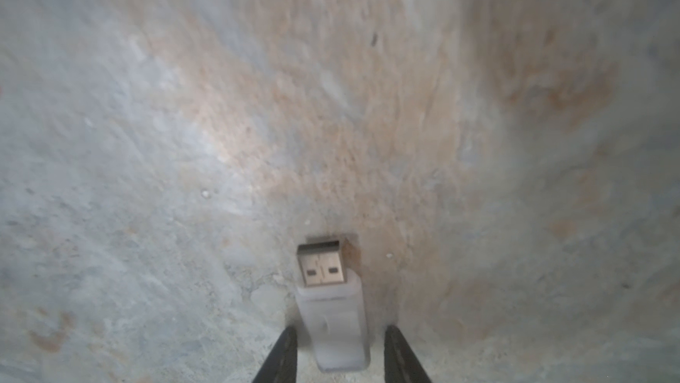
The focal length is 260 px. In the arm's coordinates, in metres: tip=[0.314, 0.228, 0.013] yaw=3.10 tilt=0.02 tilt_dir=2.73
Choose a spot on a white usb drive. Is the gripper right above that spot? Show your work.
White usb drive: pixel (333, 319)
Going straight down, the gripper lands at: (341, 338)
Error right in the picture ≈ -0.003 m
Error up in the picture ≈ 0.012 m
Picture right, in the arm's axes = (cos(yaw), sin(yaw)) = (cos(3.10), sin(3.10)) = (-0.999, 0.042)
Picture up, in the arm's axes = (-sin(yaw), cos(yaw)) = (-0.042, -0.999)
Move = error right × picture right + error up × picture up = -0.003 × (-0.999, 0.042) + 0.012 × (-0.042, -0.999) = (0.002, -0.012) m
Target = tip + move = (0.314, 0.228) + (0.002, -0.012) = (0.316, 0.216) m
Length of the move = √(0.002² + (-0.012)²) = 0.012 m
Lined up (within 0.02 m)? 0.012 < 0.02, so yes
